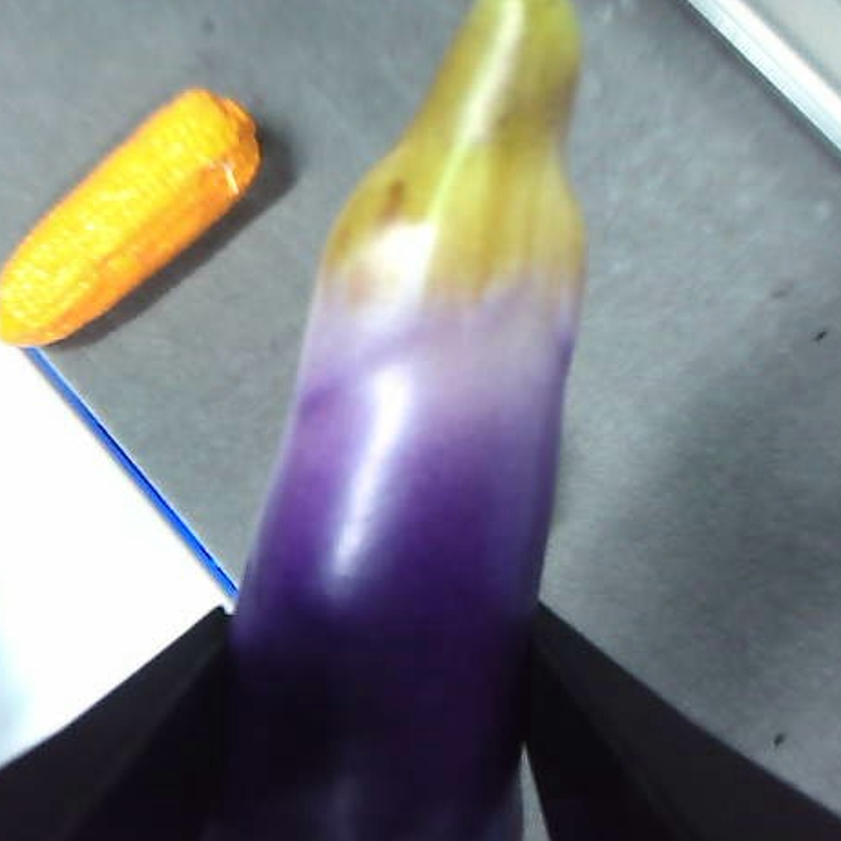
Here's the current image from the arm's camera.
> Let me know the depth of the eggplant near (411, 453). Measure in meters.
Approximately 0.095m
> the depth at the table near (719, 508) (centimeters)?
Approximately 34.2cm
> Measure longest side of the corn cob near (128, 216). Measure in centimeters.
Approximately 13.9cm
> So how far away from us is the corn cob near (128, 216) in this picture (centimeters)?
Approximately 33.0cm
